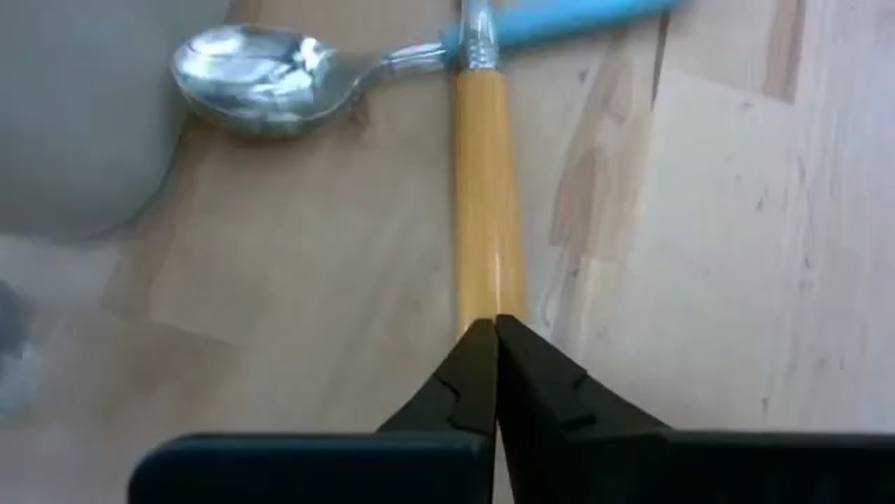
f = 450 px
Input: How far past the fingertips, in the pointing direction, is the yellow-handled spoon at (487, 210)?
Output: About 1.1 cm
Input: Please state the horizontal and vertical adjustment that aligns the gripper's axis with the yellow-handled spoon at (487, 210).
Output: Left 0.1 cm, then up 2.8 cm
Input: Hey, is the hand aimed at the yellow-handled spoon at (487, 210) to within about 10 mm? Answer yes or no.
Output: No
